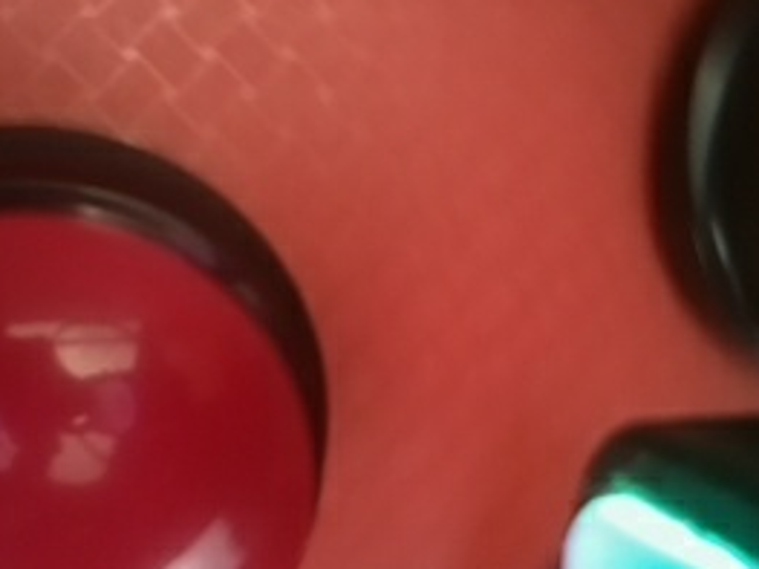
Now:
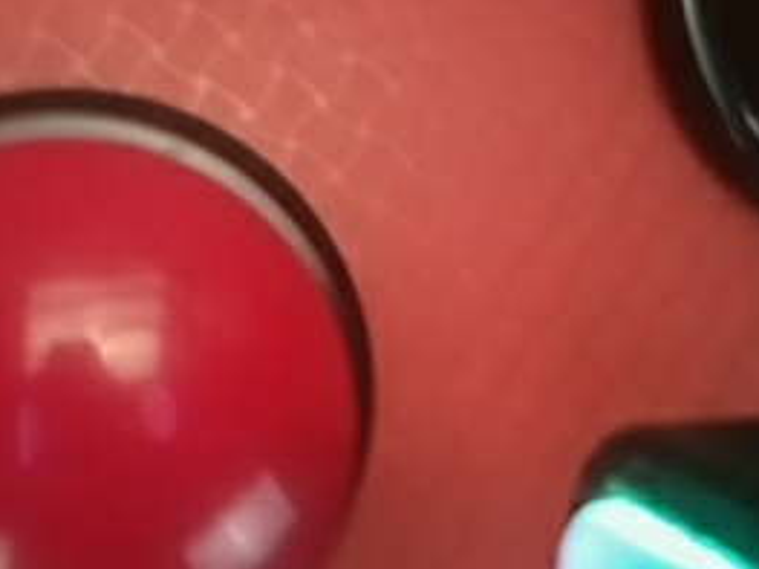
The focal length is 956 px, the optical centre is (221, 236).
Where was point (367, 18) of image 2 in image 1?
[385, 89]
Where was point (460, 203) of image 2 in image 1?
[434, 285]
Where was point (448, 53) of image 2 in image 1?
[456, 137]
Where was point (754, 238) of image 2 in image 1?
[696, 357]
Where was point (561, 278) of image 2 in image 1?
[511, 369]
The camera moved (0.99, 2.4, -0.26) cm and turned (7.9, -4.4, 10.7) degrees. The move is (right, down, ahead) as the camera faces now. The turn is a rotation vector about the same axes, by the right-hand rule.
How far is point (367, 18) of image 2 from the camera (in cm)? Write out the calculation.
Same point in image 1: (385, 89)
Lens distortion: small
Without the rotation = (385, 89) rotated by (-7.9, 4.4, -10.7) degrees = (440, 185)
Disparity in y = 185 − 18 = 167 px
Pixels from centre = 185 − 236 = -51 px
Depth = (focal length × move down − pixels from centre × move ahead) / disparity = (956 × 2.4 − (-51) × (-0.26)) / 167 = (2294.4 − 13.26) / 167 = 2281.14 / 167 = 13.7 cm
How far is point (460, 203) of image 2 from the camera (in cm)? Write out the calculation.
Same point in image 1: (434, 285)
Lens distortion: small
Without the rotation = (434, 285) rotated by (-7.9, 4.4, -10.7) degrees = (534, 371)
Disparity in y = 371 − 203 = 168 px
Pixels from centre = 371 − 236 = 135 px
Depth = (focal length × move down − pixels from centre × move ahead) / disparity = (956 × 2.4 − 135 × (-0.26)) / 168 = (2294.4 − (-35.1)) / 168 = 2329.5 / 168 = 13.9 cm
